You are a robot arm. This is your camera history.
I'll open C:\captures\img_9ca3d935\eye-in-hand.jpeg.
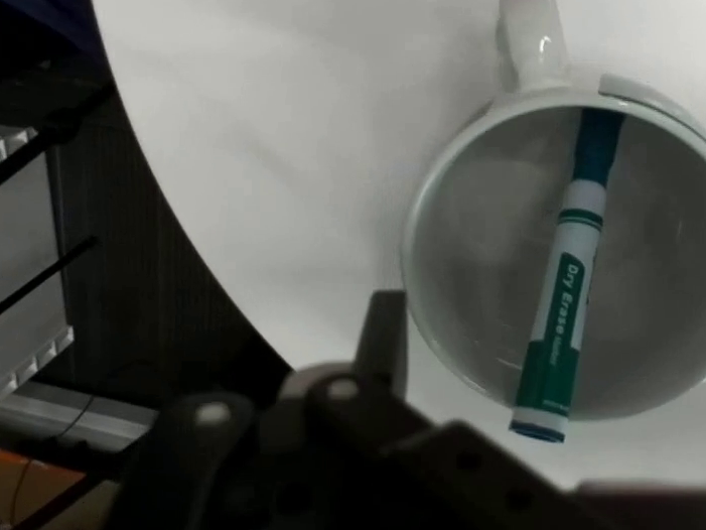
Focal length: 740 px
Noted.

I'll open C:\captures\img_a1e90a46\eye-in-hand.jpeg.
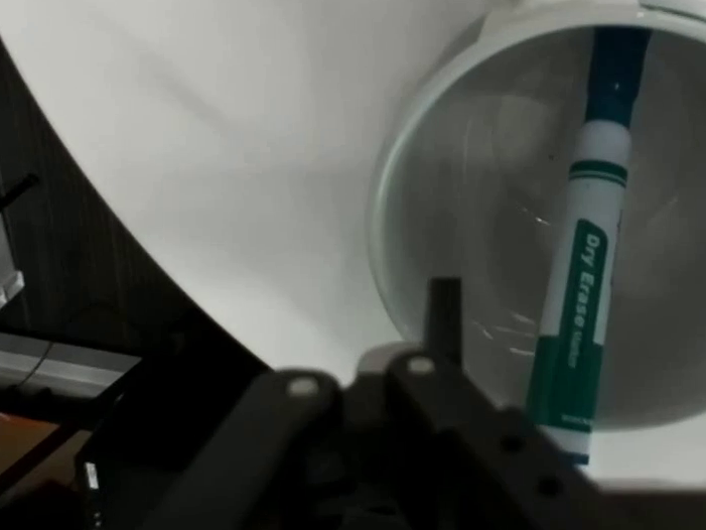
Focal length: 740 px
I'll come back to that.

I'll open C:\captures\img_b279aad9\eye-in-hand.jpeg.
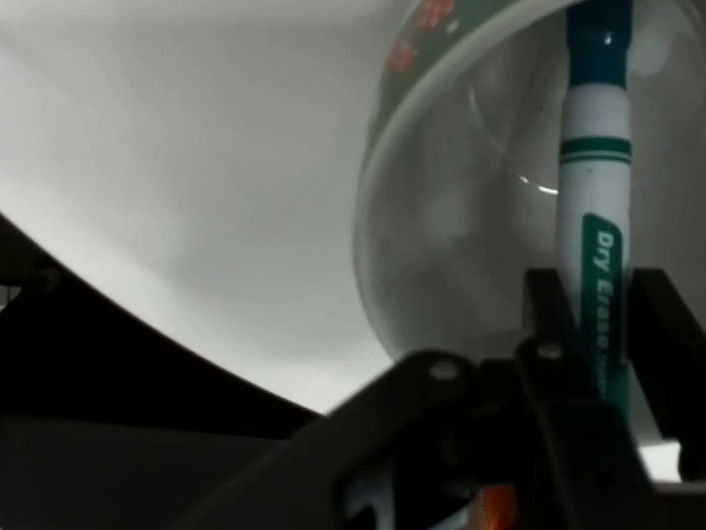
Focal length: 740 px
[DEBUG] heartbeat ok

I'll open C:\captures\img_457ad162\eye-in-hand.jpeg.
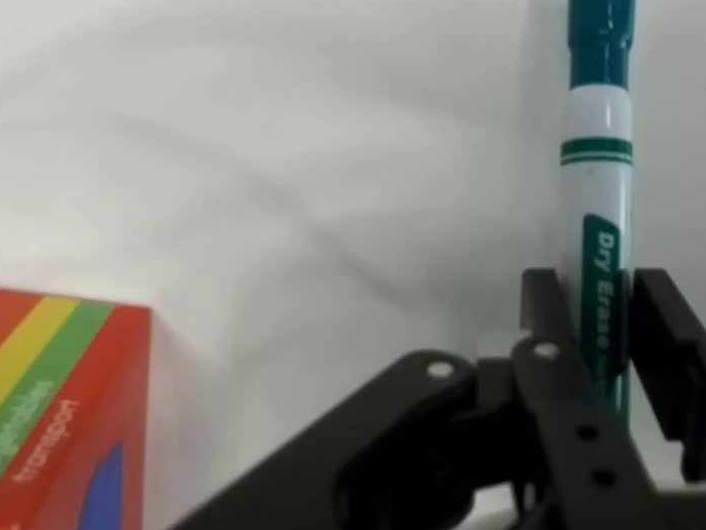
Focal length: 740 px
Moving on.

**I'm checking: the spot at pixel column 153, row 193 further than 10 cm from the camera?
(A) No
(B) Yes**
(B)

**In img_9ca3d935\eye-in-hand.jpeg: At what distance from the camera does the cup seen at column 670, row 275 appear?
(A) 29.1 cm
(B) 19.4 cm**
(A)

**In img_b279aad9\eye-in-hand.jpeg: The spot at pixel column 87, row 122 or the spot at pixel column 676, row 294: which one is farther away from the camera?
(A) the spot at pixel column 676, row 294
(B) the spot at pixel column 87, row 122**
(B)

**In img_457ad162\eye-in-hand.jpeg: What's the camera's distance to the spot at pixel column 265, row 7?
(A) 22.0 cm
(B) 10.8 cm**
(A)

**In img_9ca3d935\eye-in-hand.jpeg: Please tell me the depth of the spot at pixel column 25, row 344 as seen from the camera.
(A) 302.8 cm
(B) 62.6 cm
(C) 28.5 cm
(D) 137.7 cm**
(D)

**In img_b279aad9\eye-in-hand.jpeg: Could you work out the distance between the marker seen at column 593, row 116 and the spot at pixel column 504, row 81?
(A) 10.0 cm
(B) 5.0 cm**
(B)

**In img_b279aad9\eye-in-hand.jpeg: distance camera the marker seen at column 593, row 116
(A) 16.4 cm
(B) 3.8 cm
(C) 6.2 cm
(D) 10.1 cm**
(A)

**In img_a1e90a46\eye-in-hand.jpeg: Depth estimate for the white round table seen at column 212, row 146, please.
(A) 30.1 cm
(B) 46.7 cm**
(A)

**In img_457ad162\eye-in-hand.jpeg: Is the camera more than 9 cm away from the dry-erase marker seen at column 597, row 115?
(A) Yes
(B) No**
(A)

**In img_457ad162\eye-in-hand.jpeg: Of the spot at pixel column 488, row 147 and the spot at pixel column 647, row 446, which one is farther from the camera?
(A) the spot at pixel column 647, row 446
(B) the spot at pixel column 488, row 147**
(A)

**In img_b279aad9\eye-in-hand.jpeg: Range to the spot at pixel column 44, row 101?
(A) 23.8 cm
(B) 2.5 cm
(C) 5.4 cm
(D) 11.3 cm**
(A)

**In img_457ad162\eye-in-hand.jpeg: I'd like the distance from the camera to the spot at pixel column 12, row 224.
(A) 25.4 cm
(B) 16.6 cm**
(A)

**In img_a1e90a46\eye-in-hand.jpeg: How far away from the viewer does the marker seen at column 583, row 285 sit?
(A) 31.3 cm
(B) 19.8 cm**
(B)

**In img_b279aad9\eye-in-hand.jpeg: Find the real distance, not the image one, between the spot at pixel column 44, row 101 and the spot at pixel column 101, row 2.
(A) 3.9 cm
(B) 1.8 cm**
(A)

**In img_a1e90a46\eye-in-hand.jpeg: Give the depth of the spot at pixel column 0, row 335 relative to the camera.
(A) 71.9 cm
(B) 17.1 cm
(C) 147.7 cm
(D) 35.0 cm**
(C)

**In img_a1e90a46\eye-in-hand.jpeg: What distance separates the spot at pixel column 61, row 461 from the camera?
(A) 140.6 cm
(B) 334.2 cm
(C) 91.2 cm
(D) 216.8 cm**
(A)

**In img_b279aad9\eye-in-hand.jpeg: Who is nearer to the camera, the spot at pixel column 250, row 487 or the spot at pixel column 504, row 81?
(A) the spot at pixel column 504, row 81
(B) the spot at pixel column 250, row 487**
(B)

